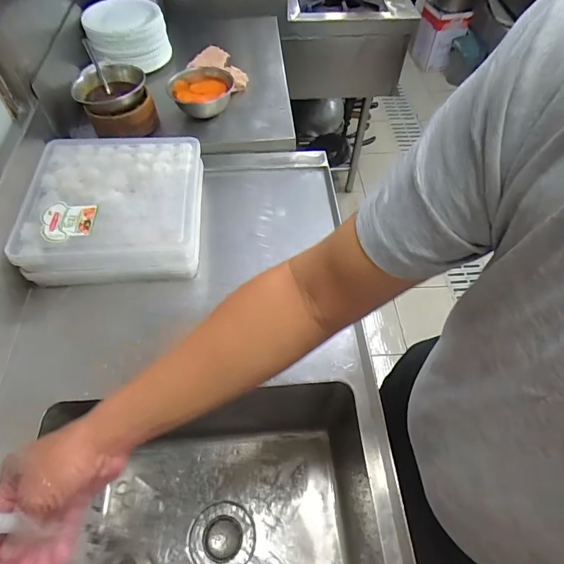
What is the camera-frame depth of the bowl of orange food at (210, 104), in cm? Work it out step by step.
Edge pixels: (167, 89), (233, 89)
Actual size across the line of sight ≈ 15.4 cm
Size in pixels = 233 - 167 = 66 px
Focal length ≈ 400 px
Depth = focal length × actual size / size in pixels = 400 × 15.4 / 66 = 93.3 cm
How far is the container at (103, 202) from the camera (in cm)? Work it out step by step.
Edge pixels: (5, 245), (199, 244)
Actual size across the line of sight ≈ 37.3 cm
Size in pixels = √((199 - 5)² + (245 - 244)²) = 194 px
Depth = focal length × actual size / size in pixels = 400 × 37.3 / 194 = 76.9 cm
